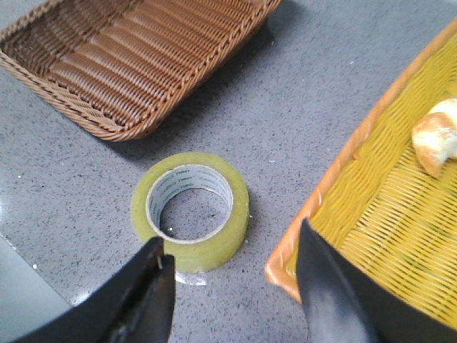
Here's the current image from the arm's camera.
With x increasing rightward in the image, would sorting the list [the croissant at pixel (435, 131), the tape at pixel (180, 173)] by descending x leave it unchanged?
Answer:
yes
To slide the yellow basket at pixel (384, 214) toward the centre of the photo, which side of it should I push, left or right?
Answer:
right
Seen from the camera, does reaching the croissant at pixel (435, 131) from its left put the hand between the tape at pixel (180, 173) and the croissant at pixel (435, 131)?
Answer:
yes
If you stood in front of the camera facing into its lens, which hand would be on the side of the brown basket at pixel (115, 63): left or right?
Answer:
right
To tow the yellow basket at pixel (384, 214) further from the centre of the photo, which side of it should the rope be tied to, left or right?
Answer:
right
